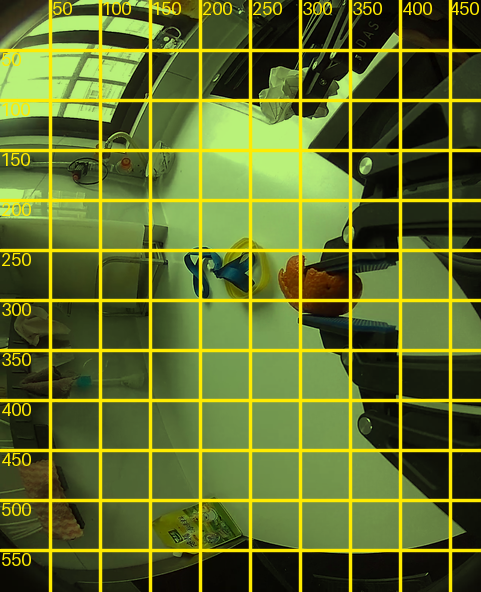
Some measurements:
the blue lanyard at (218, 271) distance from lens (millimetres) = 289
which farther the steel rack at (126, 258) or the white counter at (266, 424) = steel rack
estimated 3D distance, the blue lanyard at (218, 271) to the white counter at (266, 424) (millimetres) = 211
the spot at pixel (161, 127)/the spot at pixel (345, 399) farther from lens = spot at pixel (161, 127)
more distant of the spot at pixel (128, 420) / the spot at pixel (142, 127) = spot at pixel (142, 127)
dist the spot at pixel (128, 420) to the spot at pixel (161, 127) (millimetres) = 854
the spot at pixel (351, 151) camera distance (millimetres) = 243
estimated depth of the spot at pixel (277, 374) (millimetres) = 252
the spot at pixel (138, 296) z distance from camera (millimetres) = 620
